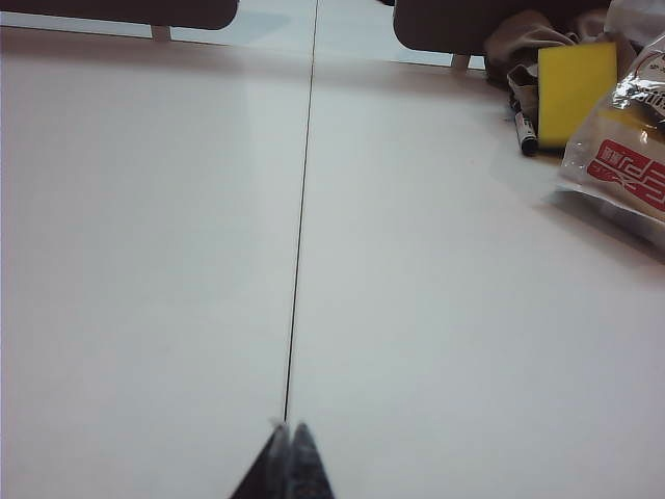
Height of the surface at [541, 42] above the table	0.071 meters
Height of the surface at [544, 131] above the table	0.023 meters
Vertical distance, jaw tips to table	0.110 meters
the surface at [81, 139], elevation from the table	0.000 meters
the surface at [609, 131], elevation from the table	0.065 meters
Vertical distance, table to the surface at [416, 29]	0.047 meters
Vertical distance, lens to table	0.199 meters
